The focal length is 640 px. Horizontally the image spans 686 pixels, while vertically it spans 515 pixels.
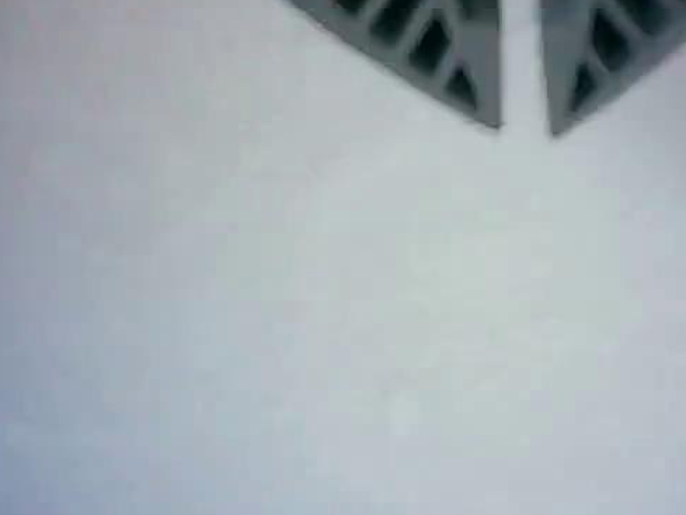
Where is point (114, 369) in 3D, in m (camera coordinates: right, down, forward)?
(-0.058, 0.028, 0.159)

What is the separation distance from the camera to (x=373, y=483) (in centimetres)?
16.2

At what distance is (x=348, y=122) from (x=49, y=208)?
91 mm

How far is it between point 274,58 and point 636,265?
13.0 cm

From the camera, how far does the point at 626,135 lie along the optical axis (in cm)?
21.8

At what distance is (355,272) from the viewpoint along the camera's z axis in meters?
0.182

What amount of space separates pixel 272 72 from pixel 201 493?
0.125 meters

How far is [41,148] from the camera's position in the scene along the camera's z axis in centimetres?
17.6

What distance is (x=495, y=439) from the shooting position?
0.567ft

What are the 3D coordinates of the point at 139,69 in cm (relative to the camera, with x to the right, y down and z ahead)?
(-6.2, -5.7, 19.1)

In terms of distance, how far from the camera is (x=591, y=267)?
0.648 feet

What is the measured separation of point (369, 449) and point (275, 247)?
60 millimetres

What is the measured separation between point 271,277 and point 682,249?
5.12 inches

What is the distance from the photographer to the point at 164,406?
0.521 feet

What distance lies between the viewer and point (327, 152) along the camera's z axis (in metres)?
0.194

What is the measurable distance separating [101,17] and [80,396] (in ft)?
0.382

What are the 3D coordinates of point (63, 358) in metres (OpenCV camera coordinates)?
(-0.070, 0.025, 0.158)

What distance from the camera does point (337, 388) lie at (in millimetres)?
169
